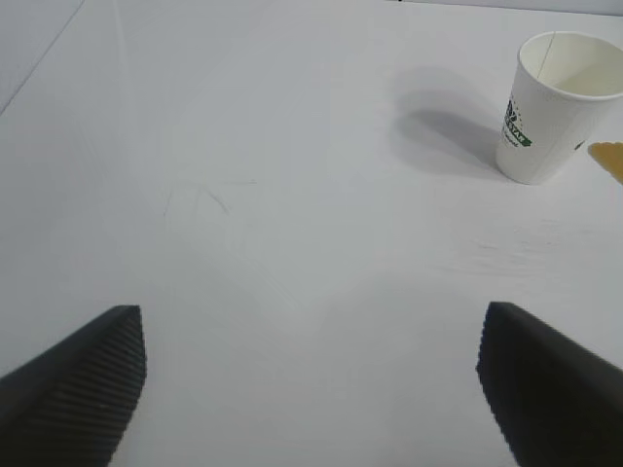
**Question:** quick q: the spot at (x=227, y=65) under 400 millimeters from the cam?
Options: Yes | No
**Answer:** No

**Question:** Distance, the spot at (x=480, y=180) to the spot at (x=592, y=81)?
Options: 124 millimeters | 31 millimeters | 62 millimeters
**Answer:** 124 millimeters

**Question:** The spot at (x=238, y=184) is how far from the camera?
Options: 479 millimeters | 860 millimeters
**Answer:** 479 millimeters

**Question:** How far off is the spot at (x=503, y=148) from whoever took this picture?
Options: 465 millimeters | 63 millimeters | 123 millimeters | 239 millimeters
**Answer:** 465 millimeters

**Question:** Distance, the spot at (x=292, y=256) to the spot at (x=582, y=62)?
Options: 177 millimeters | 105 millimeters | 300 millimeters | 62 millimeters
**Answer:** 300 millimeters

